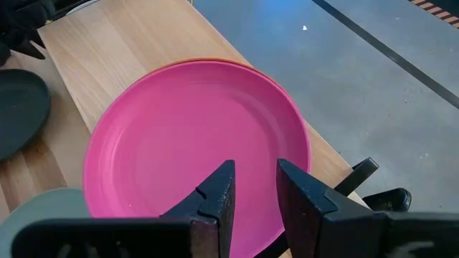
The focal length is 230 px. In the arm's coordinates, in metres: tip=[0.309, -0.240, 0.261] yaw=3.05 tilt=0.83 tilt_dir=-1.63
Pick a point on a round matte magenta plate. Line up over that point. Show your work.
Round matte magenta plate: at (204, 113)
Spot straight below the gripper: (250, 206)
Gap right in the image: about -0.045 m
Gap up in the image: about 0.091 m
Image right, in the arm's axes = (cos(yaw), sin(yaw)) = (cos(3.05), sin(3.05)) = (-0.996, 0.091)
Image up, in the arm's axes = (-sin(yaw), cos(yaw)) = (-0.091, -0.996)
Move = gap right * image right + gap up * image up = -0.045 * (-0.996, 0.091) + 0.091 * (-0.091, -0.996) = (0.037, -0.095) m
Target = tip + move = (0.309, -0.240) + (0.037, -0.095) = (0.346, -0.335) m
Distance to move = sqrt(0.037^2 + (-0.095)^2) = 0.102 m
Lined up before the move (within 0.02 m)? 0.102 >= 0.02, so no
